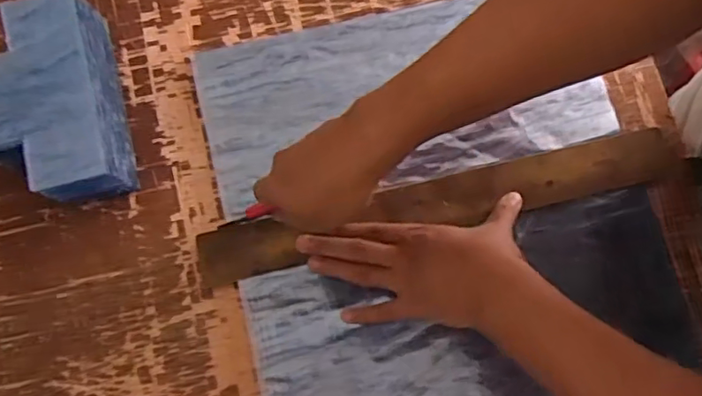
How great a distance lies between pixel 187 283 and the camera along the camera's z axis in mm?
526

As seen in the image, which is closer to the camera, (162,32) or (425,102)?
(425,102)

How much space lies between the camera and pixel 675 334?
0.53 m

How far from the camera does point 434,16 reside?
567mm

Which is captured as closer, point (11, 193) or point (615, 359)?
point (615, 359)

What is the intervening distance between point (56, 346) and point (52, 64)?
0.797 feet

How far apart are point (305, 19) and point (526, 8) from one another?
0.28 metres

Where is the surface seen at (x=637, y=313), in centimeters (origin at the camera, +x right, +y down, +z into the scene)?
(26.3, 10.6, 53.5)

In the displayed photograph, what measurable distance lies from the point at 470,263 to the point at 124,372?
31.1cm

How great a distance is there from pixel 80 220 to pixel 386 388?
31.3cm

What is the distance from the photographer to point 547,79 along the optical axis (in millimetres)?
367

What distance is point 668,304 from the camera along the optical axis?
0.54 meters

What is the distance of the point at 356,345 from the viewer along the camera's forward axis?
0.51m

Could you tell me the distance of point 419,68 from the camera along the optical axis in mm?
375

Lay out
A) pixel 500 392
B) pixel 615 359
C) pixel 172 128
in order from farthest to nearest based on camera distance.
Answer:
pixel 172 128 > pixel 500 392 > pixel 615 359

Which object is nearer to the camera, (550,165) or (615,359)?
(615,359)

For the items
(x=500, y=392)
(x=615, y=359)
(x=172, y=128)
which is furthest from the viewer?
(x=172, y=128)

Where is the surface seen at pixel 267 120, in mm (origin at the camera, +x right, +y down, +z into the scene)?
(-78, -72, 548)

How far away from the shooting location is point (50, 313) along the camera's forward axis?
521mm

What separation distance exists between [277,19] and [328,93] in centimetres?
9.6

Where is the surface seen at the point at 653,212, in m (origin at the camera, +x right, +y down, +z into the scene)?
(0.283, 0.014, 0.544)

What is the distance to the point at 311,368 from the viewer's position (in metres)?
0.51

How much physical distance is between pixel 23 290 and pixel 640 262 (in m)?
0.56
